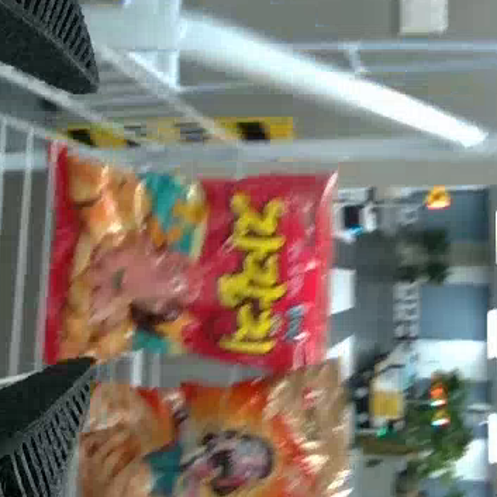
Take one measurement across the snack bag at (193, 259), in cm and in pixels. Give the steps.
Physical size ≈ 21.1 cm
Opposite edges: (53, 254), (328, 264)
Size in pixels = √((328 − 53)² + (264 − 254)²) = 275 px
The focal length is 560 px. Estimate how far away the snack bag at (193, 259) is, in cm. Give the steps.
Depth = focal length × physical size ÷ size in pixels = 560 × 21.1 ÷ 275 = 43.0 cm
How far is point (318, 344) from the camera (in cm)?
46.1
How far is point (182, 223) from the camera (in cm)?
41.6
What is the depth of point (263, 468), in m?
0.421
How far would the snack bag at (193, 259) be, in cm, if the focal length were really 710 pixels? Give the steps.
Depth = focal length × physical size ÷ size in pixels = 710 × 21.1 ÷ 275 = 54.5 cm
